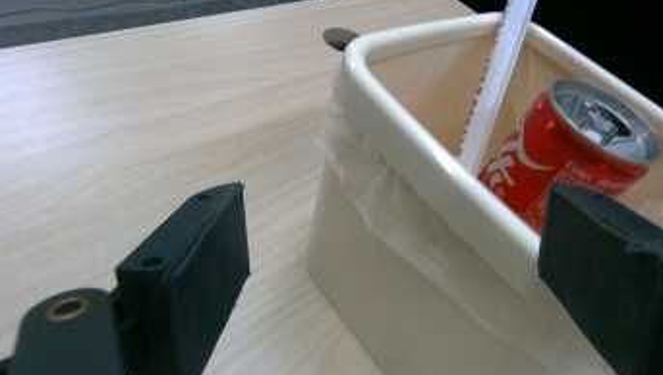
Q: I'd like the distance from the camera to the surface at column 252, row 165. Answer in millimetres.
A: 321 mm
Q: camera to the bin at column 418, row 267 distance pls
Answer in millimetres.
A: 168 mm
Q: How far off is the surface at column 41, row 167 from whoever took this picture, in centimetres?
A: 28.3 cm
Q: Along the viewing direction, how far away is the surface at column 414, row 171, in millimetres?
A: 145 mm
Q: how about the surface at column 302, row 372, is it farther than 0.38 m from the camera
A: No
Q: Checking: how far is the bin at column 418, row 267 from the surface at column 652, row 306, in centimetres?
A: 10.7 cm
